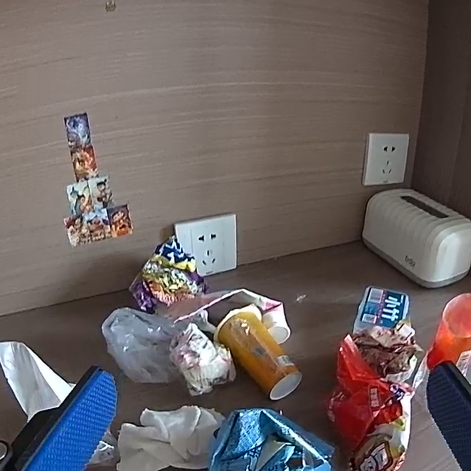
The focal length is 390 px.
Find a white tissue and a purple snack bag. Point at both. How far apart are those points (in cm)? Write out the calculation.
White tissue: at (169, 438), depth ≈ 26.8 cm
Purple snack bag: at (166, 279), depth ≈ 43.2 cm
Offset across the image ≈ 12.5 cm
Depth offset = 43.2 − 26.8 = 16.4 cm
Straight-line distance = √(offset across the image² + depth offset²) = √(12.5² + 16.4²) = 20.6 cm
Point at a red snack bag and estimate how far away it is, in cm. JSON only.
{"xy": [372, 416], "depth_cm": 26.4}
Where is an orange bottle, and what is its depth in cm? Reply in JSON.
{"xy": [460, 329], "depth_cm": 29.2}
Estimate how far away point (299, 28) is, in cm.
42.3
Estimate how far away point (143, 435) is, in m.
0.271
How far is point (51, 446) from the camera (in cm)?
7.2
